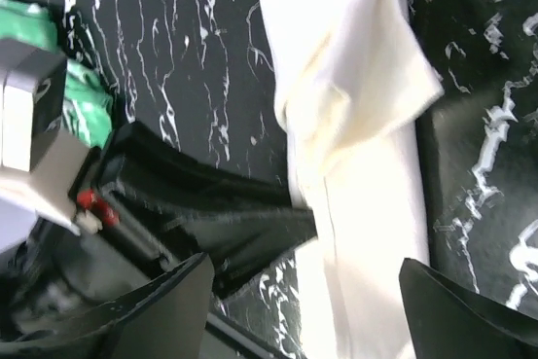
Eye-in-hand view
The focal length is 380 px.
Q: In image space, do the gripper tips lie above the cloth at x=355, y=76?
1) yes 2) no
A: 2) no
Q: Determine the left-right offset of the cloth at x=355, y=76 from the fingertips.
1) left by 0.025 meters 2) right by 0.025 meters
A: 2) right by 0.025 meters
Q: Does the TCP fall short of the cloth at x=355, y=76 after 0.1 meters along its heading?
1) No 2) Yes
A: 1) No
